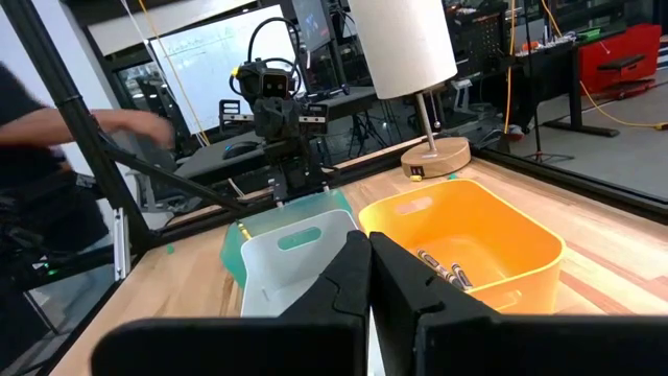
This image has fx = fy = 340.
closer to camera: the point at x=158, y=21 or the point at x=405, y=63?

The point at x=405, y=63.

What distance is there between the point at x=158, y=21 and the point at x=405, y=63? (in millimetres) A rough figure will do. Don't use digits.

Two thousand eight hundred four millimetres.

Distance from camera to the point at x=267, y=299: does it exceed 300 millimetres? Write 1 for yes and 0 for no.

1

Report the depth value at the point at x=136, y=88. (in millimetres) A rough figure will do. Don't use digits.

Three thousand three hundred fifty-eight millimetres.

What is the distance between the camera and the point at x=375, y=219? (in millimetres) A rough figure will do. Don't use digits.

Four hundred twenty millimetres.

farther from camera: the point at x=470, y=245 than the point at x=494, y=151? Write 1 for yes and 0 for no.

0

